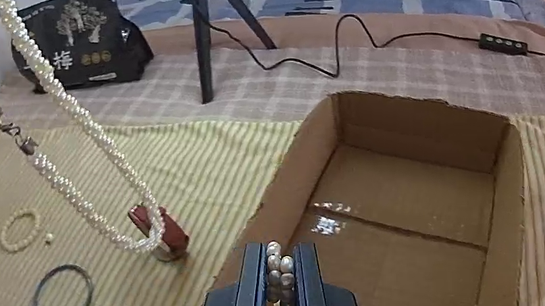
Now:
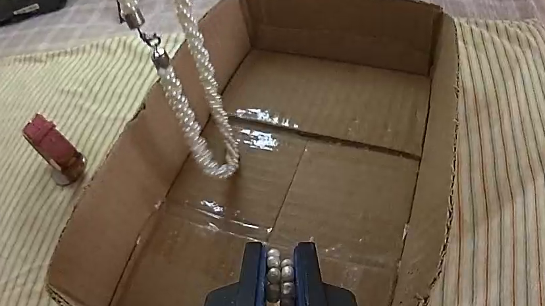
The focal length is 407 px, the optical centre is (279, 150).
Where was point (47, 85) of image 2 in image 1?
[136, 161]
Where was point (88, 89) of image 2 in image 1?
[181, 170]
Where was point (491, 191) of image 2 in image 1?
[542, 274]
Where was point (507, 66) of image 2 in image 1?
out of view
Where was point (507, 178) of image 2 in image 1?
out of view
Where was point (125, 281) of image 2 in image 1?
out of view
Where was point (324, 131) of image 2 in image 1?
[407, 225]
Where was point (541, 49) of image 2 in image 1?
out of view
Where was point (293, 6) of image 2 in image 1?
[380, 111]
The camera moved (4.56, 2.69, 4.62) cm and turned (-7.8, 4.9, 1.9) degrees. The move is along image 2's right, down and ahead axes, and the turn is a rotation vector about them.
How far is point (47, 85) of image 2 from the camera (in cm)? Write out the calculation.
Match in image 1: (136, 161)
Lens distortion: too large to triangulate
Depth by eye ~ 36.7 cm
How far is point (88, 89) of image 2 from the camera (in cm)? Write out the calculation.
Match in image 1: (181, 170)
Lens distortion: too large to triangulate
Depth by eye ~ 34.9 cm
